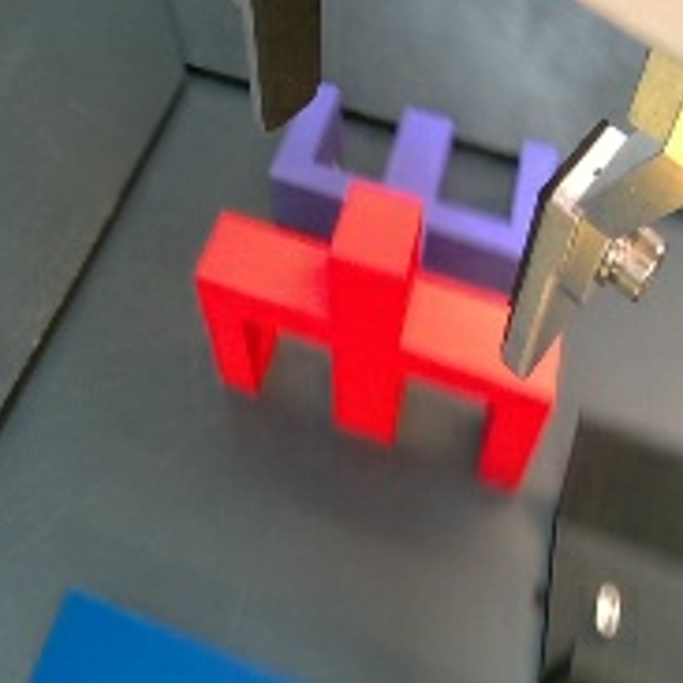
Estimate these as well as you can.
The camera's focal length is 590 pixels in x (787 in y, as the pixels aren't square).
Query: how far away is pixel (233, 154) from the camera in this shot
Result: 38 centimeters
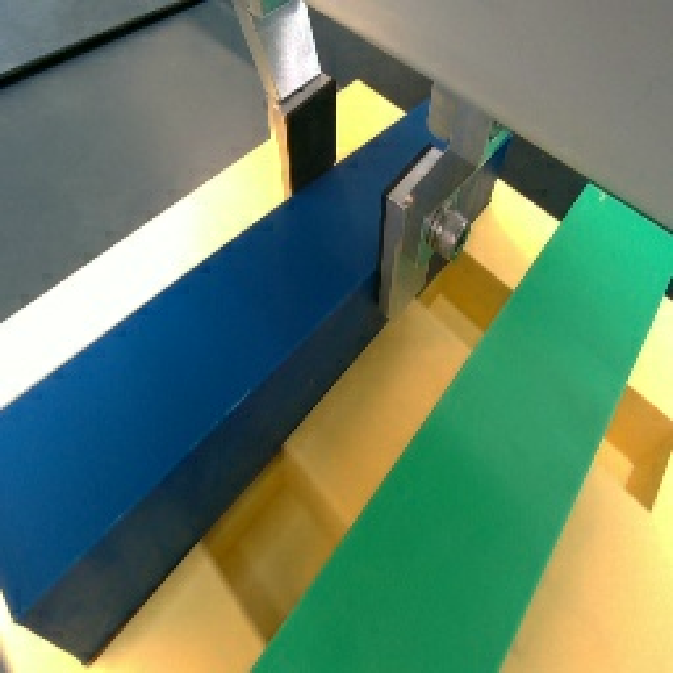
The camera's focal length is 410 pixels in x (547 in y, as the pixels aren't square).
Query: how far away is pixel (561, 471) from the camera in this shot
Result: 10 centimeters
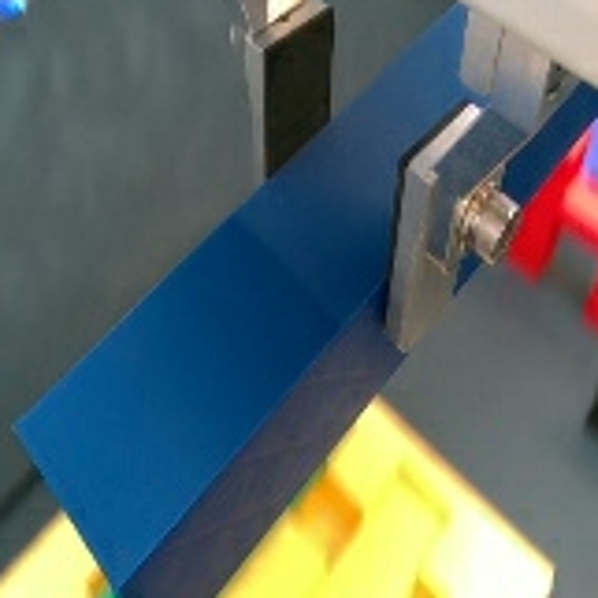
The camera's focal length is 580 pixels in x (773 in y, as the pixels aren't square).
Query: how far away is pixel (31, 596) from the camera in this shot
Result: 32 centimeters
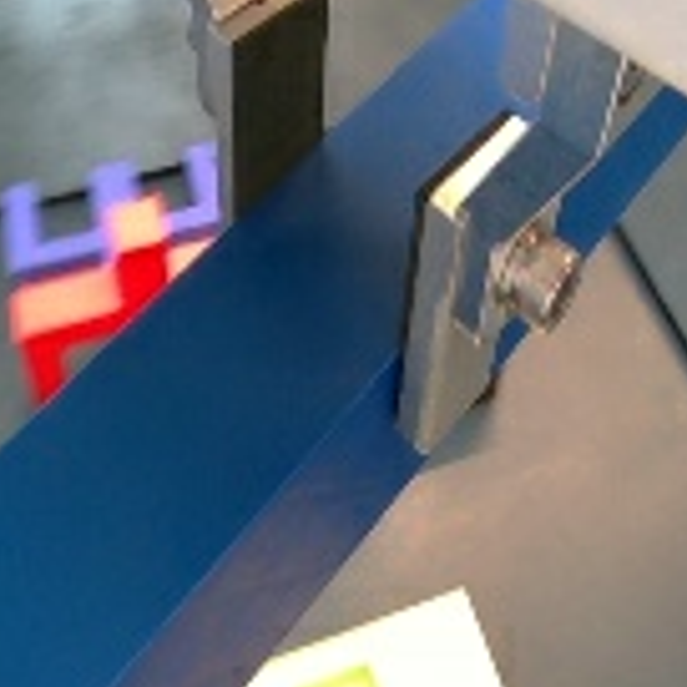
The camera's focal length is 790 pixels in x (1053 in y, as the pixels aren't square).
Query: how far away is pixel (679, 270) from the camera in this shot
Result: 59 centimeters
